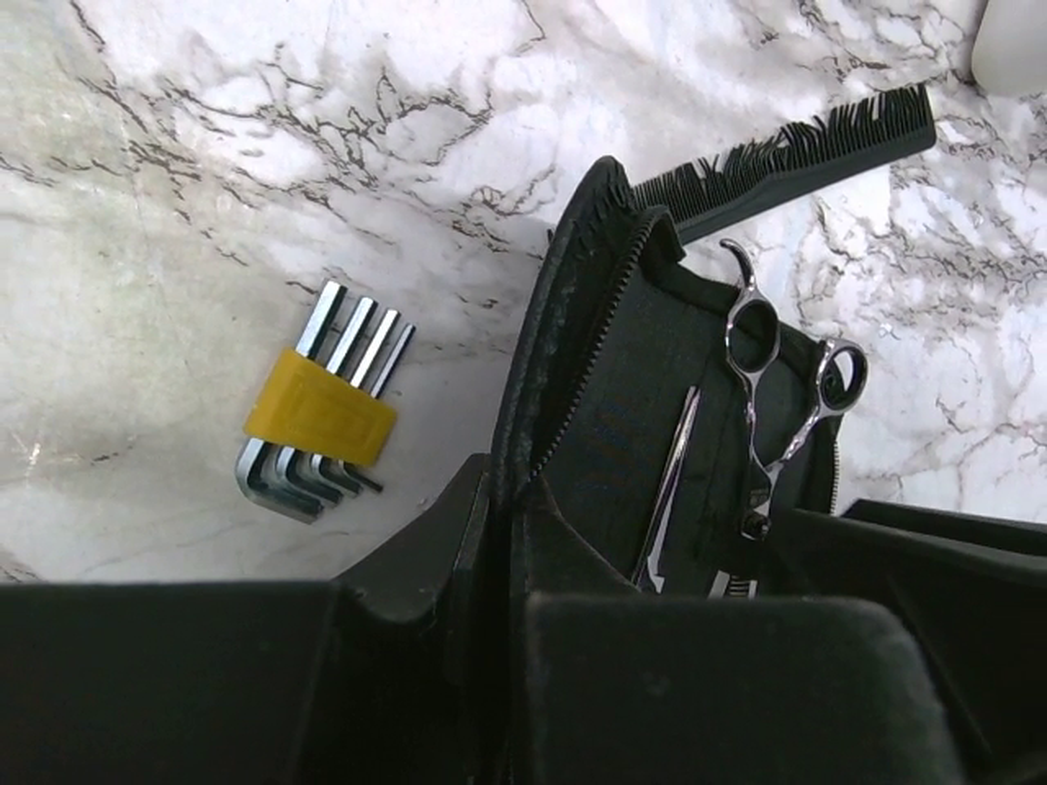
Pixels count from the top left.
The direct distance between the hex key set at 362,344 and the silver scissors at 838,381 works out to 17.2 centimetres.
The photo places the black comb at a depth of 20.6 centimetres.
